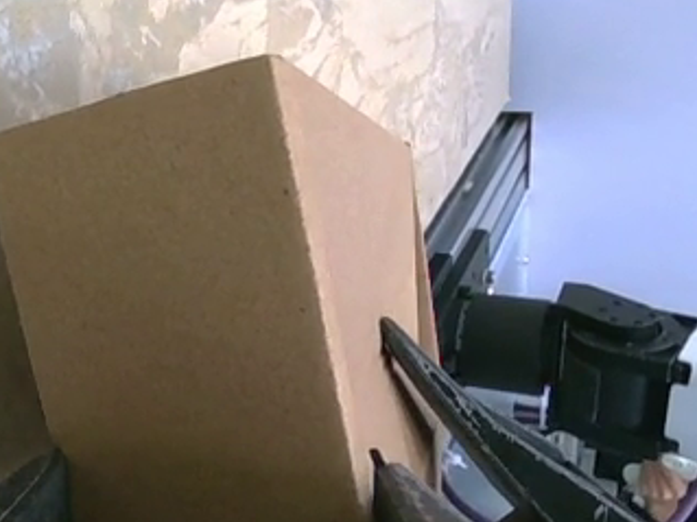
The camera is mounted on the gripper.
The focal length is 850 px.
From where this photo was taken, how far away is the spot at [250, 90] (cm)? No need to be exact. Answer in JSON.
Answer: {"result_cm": 13}
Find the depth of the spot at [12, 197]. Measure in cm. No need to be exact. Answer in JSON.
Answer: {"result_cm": 13}
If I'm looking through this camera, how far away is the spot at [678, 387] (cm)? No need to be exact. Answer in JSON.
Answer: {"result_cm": 48}
